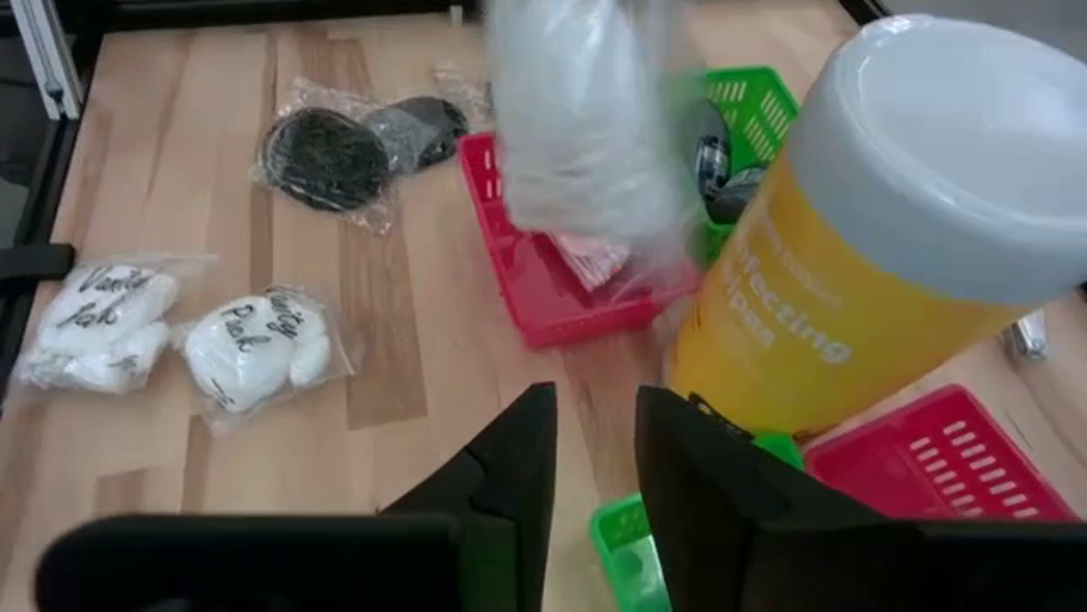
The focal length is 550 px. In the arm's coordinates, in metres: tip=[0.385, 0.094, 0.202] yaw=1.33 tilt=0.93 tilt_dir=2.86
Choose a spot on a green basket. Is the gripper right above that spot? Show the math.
Green basket: pixel (749, 92)
Spot straight below the gripper: (539, 561)
Gap right in the image ≈ 0.164 m
Gap up in the image ≈ 0.340 m
Image right, in the arm's axes = (cos(yaw), sin(yaw)) = (cos(1.33), sin(1.33)) = (0.238, 0.971)
Image up, in the arm's axes = (-sin(yaw), cos(yaw)) = (-0.971, 0.238)
Move = gap right · image right + gap up · image up = 0.164 · (0.238, 0.971) + 0.340 · (-0.971, 0.238) = (-0.291, 0.240) m
New position = tip + move = (0.385, 0.094) + (-0.291, 0.240) = (0.094, 0.334) m
Length of the move = √((-0.291)² + 0.240²) = 0.377 m
Lined up (within 0.02 m)? 0.377 ≥ 0.02, so no
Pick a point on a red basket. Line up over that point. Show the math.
Red basket: pixel (929, 461)
Spot straight below the gripper: (539, 561)
Gap right in the image ≈ 0.229 m
Gap up in the image ≈ 0.054 m
Image right, in the arm's axes = (cos(yaw), sin(yaw)) = (cos(1.33), sin(1.33)) = (0.238, 0.971)
Image up, in the arm's axes = (-sin(yaw), cos(yaw)) = (-0.971, 0.238)
Move = gap right · image right + gap up · image up = 0.229 · (0.238, 0.971) + 0.054 · (-0.971, 0.238) = (0.002, 0.235) m
New position = tip + move = (0.385, 0.094) + (0.002, 0.235) = (0.387, 0.329) m
Length of the move = √(0.002² + 0.235²) = 0.235 m
Lined up already (within 0.02 m)? 0.235 ≥ 0.02, so no
